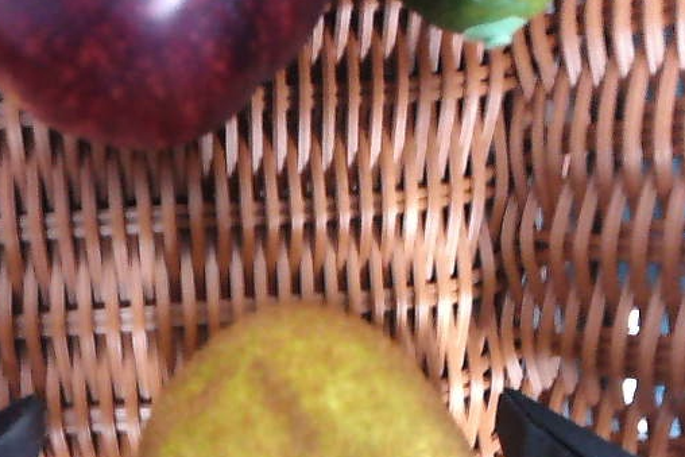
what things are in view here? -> a dark red fruit, a yellowish fruit, something green, a wicker basket and gripper tips
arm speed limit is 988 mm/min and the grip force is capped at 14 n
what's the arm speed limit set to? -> 988 mm/min
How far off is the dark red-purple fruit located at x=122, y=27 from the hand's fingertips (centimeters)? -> About 7.8 centimetres.
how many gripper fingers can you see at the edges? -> two
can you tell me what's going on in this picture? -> a gripper is over a woven wicker basket with a yellowish fruit between its black tips, a shiny dark red fruit at the top left and part of something green at the top.
